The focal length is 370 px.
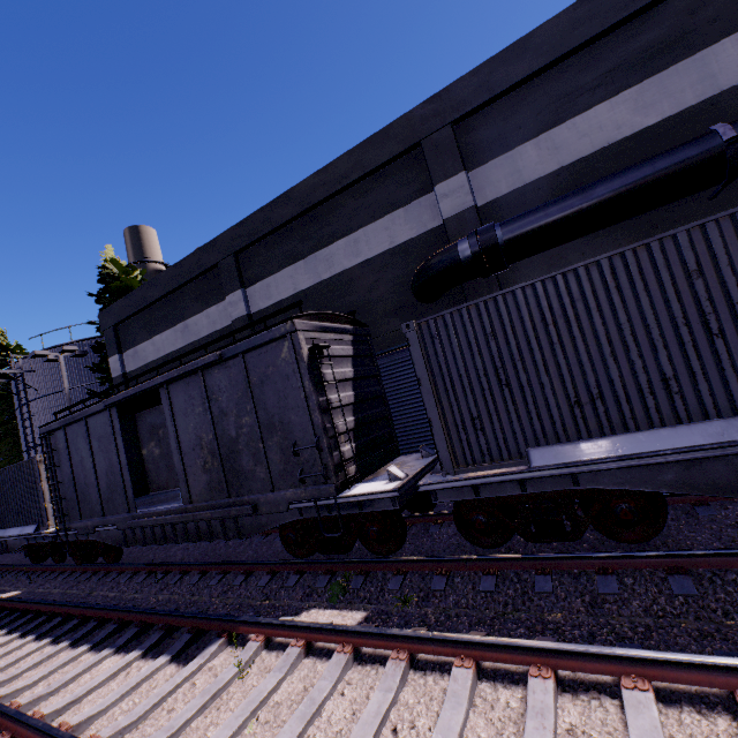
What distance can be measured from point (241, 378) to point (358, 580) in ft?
14.7

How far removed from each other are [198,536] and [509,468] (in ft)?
24.4

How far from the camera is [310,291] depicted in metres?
13.1

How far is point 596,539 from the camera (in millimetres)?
5871

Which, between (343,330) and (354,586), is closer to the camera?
(354,586)

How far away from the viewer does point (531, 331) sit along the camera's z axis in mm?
5430

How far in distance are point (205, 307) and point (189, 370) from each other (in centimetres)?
840

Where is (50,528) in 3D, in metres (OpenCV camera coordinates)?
(-11.19, 5.60, 12.95)

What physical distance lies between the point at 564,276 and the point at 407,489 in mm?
4196

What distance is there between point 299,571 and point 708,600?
6326 millimetres

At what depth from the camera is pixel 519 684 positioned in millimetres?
3605

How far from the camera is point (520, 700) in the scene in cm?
344

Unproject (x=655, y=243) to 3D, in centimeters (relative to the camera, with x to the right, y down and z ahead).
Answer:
(365, -159, 470)

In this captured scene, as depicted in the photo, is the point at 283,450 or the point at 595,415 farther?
the point at 283,450

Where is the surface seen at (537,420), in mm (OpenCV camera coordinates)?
(2489, 756, 5438)

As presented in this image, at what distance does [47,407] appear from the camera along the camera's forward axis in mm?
24766

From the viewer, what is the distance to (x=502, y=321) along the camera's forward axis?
5.61m

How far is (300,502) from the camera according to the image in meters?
7.17

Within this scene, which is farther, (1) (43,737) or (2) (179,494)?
(2) (179,494)

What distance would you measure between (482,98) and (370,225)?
4436 mm

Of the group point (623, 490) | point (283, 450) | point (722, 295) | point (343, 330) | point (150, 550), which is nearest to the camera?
point (722, 295)

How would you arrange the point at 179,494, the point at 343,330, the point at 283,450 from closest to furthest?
the point at 283,450, the point at 343,330, the point at 179,494

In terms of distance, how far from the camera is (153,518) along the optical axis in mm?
9133
